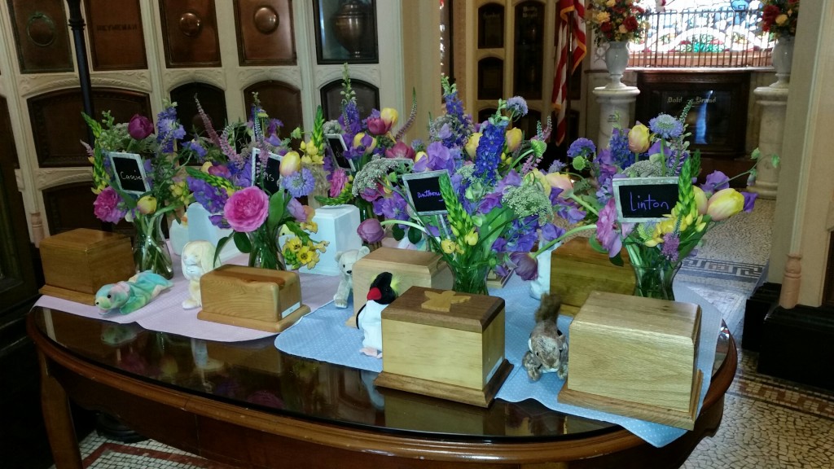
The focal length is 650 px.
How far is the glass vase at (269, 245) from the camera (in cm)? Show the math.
Endpoints: (265, 227), (265, 268)
Actual span ≈ 9.7 cm
Span in pixels = 268 - 227 = 41 px
Depth = focal length × actual span / span in pixels = 650 × 9.7 / 41 = 153.8 cm
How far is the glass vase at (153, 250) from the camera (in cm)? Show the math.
Endpoints: (154, 214), (164, 277)
Actual span ≈ 16.7 cm
Span in pixels = √((164 - 154)² + (277 - 214)²) = 64 px
Depth = focal length × actual span / span in pixels = 650 × 16.7 / 64 = 169.6 cm
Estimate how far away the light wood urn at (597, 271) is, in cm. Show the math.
Endpoints: (550, 277), (635, 277)
Actual span ≈ 18.2 cm
Span in pixels = 635 - 550 = 85 px
Depth = focal length × actual span / span in pixels = 650 × 18.2 / 85 = 139.2 cm
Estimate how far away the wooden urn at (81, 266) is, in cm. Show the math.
Endpoints: (42, 266), (135, 266)
Actual span ≈ 22.9 cm
Span in pixels = 135 - 42 = 93 px
Depth = focal length × actual span / span in pixels = 650 × 22.9 / 93 = 160.1 cm
